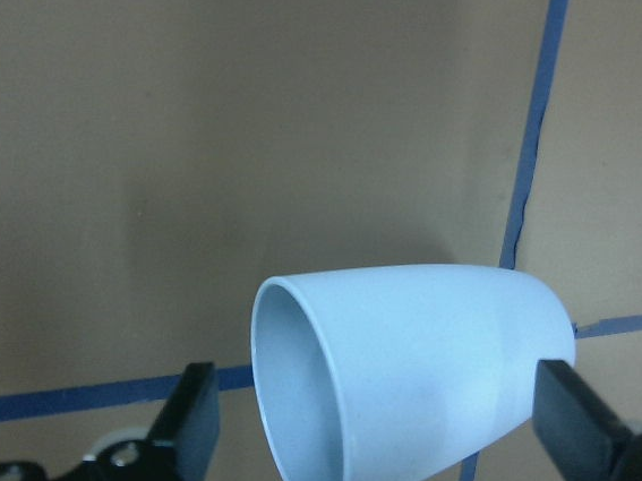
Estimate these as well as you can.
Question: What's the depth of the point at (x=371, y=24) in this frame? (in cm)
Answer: Roughly 19.1 cm.

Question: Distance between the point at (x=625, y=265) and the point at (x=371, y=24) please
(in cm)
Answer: That's roughly 19.0 cm.

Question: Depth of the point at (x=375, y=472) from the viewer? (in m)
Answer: The point at (x=375, y=472) sits about 0.146 m away.

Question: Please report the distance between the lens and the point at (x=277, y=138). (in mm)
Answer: I'd estimate 191 mm.

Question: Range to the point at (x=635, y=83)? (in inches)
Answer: Roughly 9.6 in from the viewpoint.

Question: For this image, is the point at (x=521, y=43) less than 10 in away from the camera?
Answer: Yes.

